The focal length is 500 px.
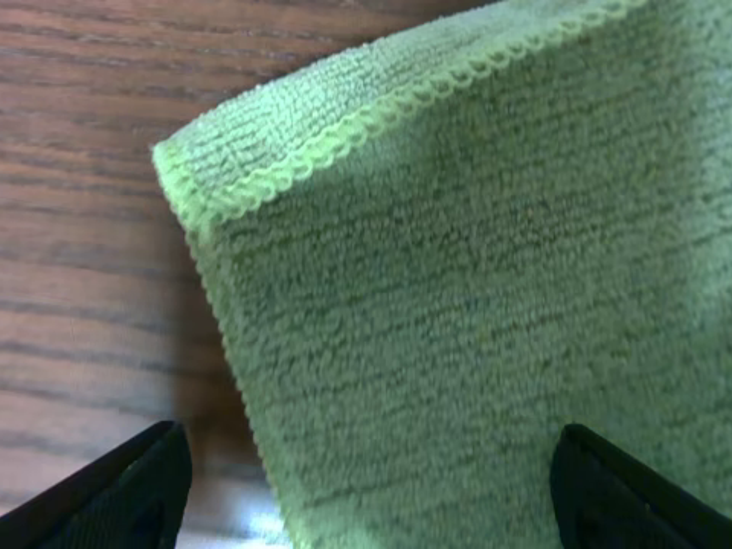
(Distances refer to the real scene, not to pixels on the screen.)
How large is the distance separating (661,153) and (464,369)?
53 mm

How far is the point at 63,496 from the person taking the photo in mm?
64

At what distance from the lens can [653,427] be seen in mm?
91

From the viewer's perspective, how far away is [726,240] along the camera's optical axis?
8.9 cm

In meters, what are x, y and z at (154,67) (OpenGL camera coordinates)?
(-0.041, 0.040, -0.095)

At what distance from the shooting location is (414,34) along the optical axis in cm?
9.1

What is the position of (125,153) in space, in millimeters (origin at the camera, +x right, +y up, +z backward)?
(-47, 24, -96)

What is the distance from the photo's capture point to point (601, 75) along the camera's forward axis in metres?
0.087

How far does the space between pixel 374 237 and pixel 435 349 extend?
0.023 metres

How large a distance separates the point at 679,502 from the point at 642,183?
53 millimetres

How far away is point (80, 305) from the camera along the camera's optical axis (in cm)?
9.8

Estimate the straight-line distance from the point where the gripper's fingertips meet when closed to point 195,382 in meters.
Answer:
0.036

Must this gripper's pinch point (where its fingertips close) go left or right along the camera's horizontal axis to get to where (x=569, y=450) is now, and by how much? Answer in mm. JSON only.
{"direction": "right", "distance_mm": 37}

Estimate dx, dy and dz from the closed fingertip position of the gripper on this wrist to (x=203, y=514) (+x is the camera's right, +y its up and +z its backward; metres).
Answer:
(-0.032, -0.015, -0.006)

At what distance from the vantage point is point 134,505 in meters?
0.075

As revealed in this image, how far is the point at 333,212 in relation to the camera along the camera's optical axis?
8.8cm

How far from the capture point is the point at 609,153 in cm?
8.8

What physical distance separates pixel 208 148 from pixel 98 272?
0.036 m

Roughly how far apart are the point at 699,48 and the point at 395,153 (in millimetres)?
58

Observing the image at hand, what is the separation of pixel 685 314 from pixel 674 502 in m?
0.038

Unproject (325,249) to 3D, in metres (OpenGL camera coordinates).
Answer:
(-0.007, 0.004, -0.089)
